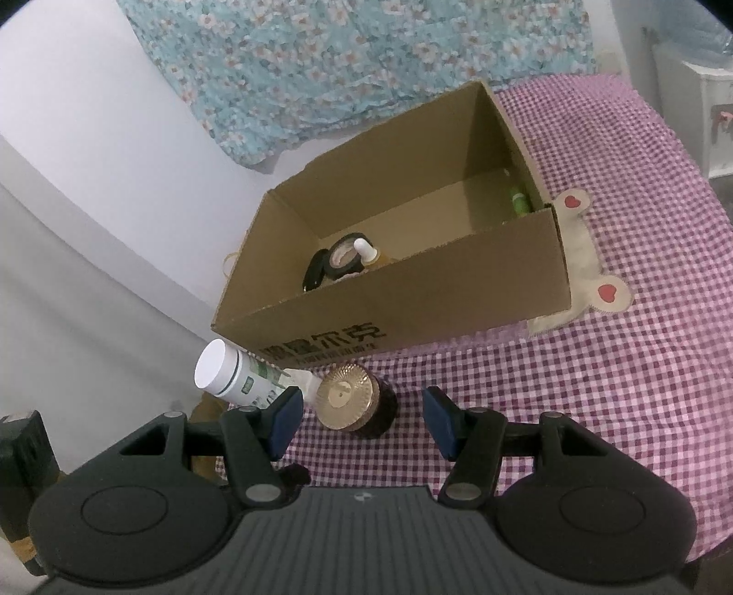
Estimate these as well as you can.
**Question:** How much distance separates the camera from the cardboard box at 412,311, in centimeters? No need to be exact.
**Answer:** about 27 centimeters

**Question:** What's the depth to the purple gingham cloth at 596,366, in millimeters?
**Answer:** about 204 millimeters

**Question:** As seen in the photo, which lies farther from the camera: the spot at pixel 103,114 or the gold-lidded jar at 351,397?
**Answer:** the spot at pixel 103,114

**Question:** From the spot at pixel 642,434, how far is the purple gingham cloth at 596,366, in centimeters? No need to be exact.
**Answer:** about 6 centimeters

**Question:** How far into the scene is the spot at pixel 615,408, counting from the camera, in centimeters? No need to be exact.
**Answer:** about 18 centimeters

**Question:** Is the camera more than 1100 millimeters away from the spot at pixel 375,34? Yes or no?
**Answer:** no

